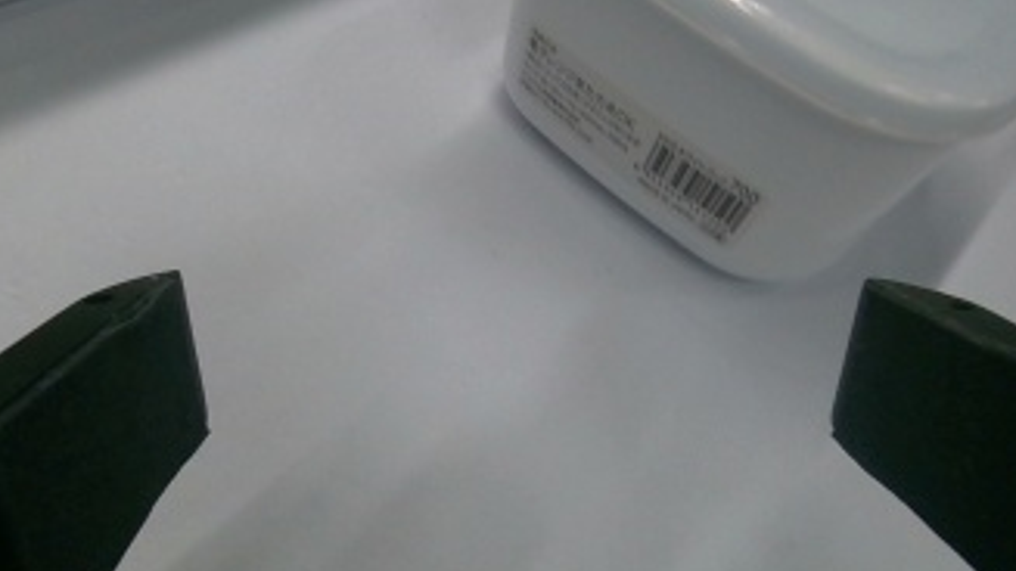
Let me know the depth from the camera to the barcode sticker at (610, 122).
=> 15.7cm
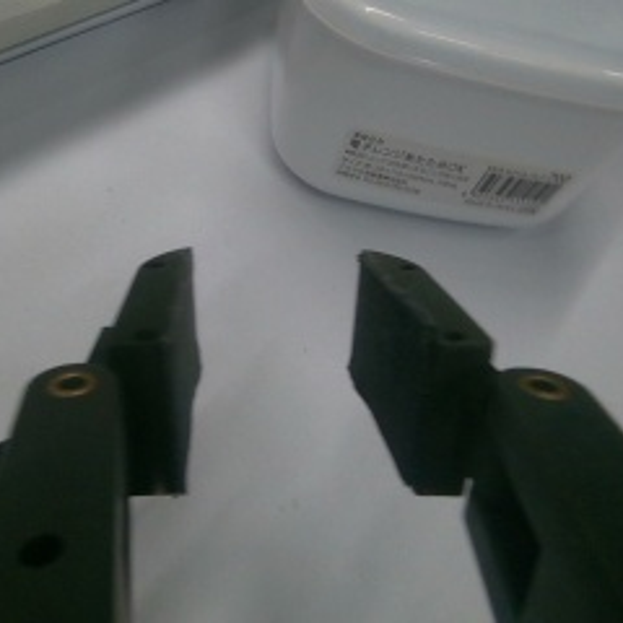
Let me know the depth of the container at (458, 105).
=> 14.7cm
